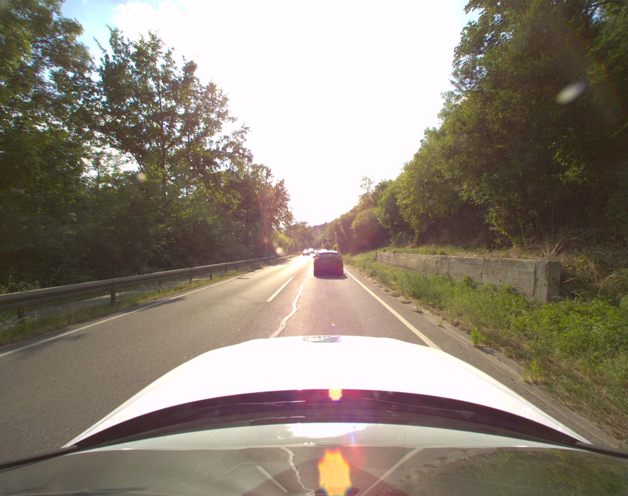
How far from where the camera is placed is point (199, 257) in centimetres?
1818

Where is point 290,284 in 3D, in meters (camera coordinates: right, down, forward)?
(-1.24, 1.64, 10.36)

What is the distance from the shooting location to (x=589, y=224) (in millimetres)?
5622

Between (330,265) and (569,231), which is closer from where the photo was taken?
(569,231)

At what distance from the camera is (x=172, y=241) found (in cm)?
1616

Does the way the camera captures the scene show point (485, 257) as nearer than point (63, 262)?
Yes

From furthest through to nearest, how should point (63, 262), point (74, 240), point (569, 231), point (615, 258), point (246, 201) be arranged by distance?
point (246, 201)
point (63, 262)
point (74, 240)
point (569, 231)
point (615, 258)

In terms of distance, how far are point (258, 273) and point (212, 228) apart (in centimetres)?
673

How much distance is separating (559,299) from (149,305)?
32.0 feet

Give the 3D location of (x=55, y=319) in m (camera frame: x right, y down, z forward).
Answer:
(-5.93, 1.63, 5.30)

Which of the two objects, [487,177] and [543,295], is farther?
[487,177]

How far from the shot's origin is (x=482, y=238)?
32.7ft

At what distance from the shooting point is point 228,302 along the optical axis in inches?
274

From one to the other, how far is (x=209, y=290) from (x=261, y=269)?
31.9ft

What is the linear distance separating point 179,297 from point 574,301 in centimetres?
989

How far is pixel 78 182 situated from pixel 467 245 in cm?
1642

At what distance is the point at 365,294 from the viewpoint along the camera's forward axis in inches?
309

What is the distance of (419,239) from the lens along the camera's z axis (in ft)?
54.8

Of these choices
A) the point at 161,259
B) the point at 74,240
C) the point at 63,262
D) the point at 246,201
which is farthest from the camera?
the point at 246,201

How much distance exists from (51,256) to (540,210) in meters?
15.8

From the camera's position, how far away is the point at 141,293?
836 centimetres

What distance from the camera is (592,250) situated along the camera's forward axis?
509cm

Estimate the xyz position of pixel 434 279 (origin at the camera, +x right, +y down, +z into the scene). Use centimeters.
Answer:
(437, 122, 885)
